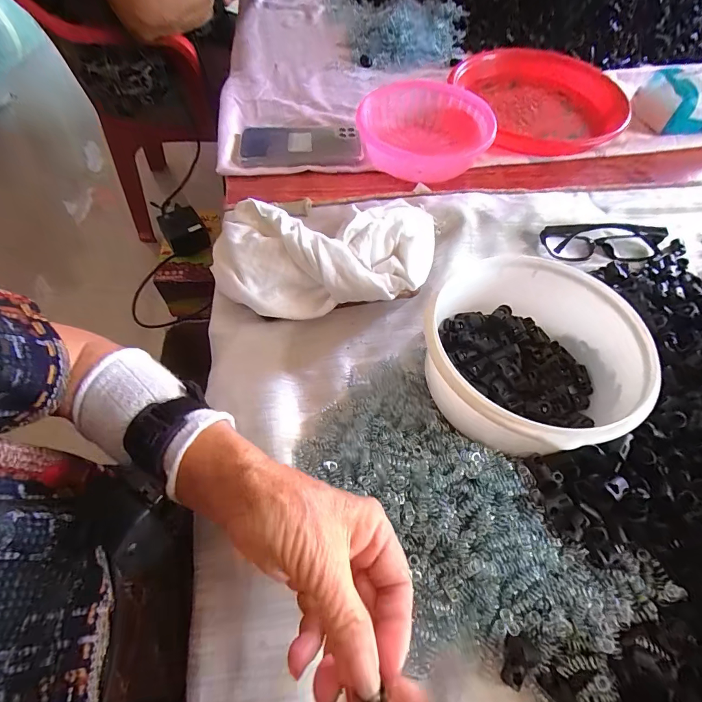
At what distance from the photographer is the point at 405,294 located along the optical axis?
39.6 cm

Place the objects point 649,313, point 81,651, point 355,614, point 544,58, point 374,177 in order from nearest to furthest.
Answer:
point 355,614
point 81,651
point 649,313
point 374,177
point 544,58

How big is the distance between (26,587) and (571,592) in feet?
1.067

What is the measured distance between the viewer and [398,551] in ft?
0.714

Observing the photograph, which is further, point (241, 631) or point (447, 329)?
point (447, 329)

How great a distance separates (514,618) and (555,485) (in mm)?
89

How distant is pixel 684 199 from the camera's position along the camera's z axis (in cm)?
49.5

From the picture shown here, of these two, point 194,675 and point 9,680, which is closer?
point 9,680

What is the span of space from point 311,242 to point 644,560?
345mm

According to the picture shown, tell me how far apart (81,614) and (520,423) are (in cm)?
30.6

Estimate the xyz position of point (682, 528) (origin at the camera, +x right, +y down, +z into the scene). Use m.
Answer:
(0.213, 0.114, 0.246)

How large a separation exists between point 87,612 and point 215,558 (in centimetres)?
8.2

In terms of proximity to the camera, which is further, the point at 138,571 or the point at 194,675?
the point at 138,571

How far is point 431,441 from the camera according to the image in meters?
0.299

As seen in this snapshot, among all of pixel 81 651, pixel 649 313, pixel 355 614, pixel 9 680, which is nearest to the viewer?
pixel 355 614

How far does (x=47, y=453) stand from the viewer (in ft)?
0.867

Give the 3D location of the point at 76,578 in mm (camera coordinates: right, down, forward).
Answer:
(-175, 145, 245)

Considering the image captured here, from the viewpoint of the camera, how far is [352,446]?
302mm

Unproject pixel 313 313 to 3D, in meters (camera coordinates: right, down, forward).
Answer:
(-0.036, -0.036, 0.367)

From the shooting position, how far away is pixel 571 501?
0.257 meters

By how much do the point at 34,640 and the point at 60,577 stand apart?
0.031 metres

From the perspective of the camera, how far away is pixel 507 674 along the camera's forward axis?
0.242m

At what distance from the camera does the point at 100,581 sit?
262mm
